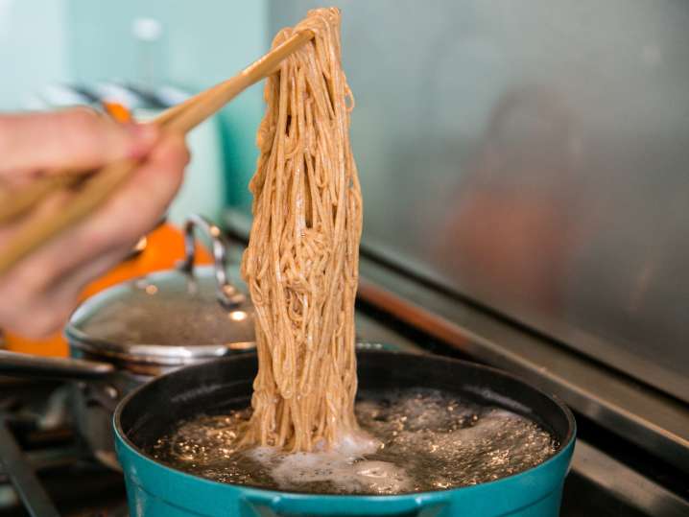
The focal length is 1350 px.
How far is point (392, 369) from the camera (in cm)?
93.2
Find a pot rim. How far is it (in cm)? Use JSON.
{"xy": [273, 491], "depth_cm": 72.8}
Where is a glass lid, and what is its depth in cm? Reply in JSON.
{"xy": [169, 312], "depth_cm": 104.9}
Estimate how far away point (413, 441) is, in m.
0.867
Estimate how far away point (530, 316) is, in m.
1.105
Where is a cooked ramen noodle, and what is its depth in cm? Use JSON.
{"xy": [303, 250], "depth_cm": 82.7}
